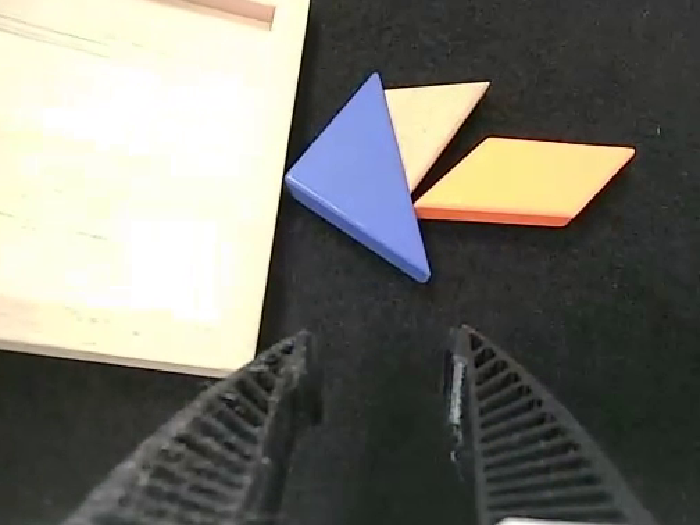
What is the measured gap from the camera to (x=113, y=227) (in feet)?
0.54

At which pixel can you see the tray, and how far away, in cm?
(99, 165), 17.1 cm

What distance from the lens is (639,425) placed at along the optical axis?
165 mm

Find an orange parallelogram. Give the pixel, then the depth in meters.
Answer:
(522, 181), 0.181 meters

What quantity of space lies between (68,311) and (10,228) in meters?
0.03

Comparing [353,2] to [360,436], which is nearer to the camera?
[360,436]

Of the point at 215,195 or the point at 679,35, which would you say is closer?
the point at 215,195

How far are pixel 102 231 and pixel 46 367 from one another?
0.118 ft

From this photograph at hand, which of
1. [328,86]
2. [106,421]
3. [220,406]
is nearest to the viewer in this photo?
[220,406]

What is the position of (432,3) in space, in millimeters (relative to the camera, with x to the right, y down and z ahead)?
(27, -85, 205)

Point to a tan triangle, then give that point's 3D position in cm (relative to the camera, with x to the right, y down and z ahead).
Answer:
[431,121], at (2.4, -4.2, 18.6)

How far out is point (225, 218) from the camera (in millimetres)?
171

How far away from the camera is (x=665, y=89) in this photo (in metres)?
0.21

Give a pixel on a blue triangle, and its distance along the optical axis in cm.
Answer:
(363,181), 17.6 cm

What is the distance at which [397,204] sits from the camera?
17.5 cm

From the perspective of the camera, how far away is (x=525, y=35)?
0.676ft

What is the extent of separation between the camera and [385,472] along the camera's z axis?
6.04 inches

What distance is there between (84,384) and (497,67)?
0.15 metres

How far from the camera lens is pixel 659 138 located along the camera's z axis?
19.9cm

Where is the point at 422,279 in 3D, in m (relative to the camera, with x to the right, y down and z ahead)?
(0.020, 0.005, 0.170)

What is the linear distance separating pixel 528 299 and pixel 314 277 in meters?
0.06
